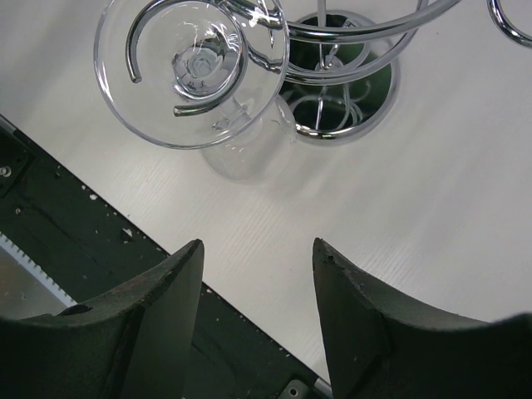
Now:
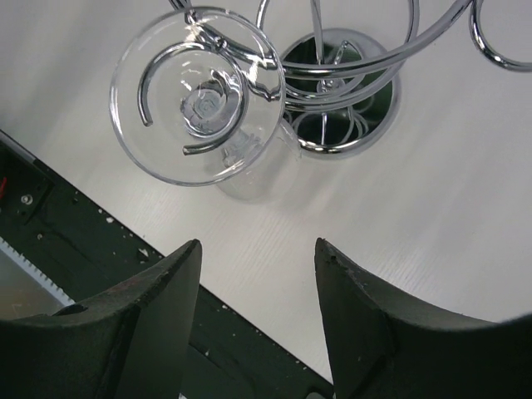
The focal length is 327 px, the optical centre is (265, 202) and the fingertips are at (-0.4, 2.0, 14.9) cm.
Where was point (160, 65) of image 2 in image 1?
[153, 13]
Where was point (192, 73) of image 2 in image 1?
[187, 26]
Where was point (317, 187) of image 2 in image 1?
[309, 173]
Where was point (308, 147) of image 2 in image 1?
[303, 131]
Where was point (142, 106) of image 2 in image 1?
[130, 59]
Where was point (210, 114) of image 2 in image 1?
[205, 74]
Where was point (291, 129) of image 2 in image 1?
[288, 109]
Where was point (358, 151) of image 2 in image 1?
[353, 138]
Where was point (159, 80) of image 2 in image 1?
[151, 30]
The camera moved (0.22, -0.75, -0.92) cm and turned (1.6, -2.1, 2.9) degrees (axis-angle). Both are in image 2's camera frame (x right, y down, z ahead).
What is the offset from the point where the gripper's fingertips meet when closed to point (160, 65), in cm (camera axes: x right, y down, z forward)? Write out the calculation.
In image 1: (153, 13)
Lens distortion: small
With the camera's turn undone = (153, 13) rotated by (-1.6, 2.1, -2.9) degrees = (159, 33)
Disparity in y = 33 - 65 = -32 px
Pixels from centre = 33 - 202 = -169 px
Depth = (focal length · move down - pixels from centre · move ahead) / disparity = (327 · (-0.75) - (-169) · (-0.92)) / (-32) = (-245.25 - 155.48) / (-32) = -400.73 / (-32) = 12.5 cm
Right of the camera = (x - centre x) · depth / focal length = (160 - 265) · 12.5 / 327 = -4.0 cm
Down from the camera = (y - centre y) · depth / focal length = (65 - 202) · 12.5 / 327 = -5.2 cm
From the fingertips = (right, down, depth) - fingertips = (-4.0, -5.2, 12.5) - (-0.4, 2.0, 14.9) = (-3.6, -7.2, -2.4) cm
If I closed now, would that point be between the fingertips? no
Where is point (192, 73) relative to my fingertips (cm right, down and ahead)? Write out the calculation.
In image 1: (187, 26)
Lens distortion: small
With the camera's turn undone = (187, 26) rotated by (-1.6, 2.1, -2.9) degrees = (192, 43)
Disparity in y = 43 - 73 = -30 px
Pixels from centre = 43 - 202 = -159 px
Depth = (focal length · move down - pixels from centre · move ahead) / disparity = (327 · (-0.75) - (-159) · (-0.92)) / (-30) = (-245.25 - 146.28) / (-30) = -391.53 / (-30) = 13.1 cm
Right of the camera = (x - centre x) · depth / focal length = (192 - 265) · 13.1 / 327 = -2.9 cm
Down from the camera = (y - centre y) · depth / focal length = (73 - 202) · 13.1 / 327 = -5.2 cm
From the fingertips = (right, down, depth) - fingertips = (-2.9, -5.2, 13.1) - (-0.4, 2.0, 14.9) = (-2.5, -7.2, -1.8) cm
If I closed now, would that point be between the fingertips? no
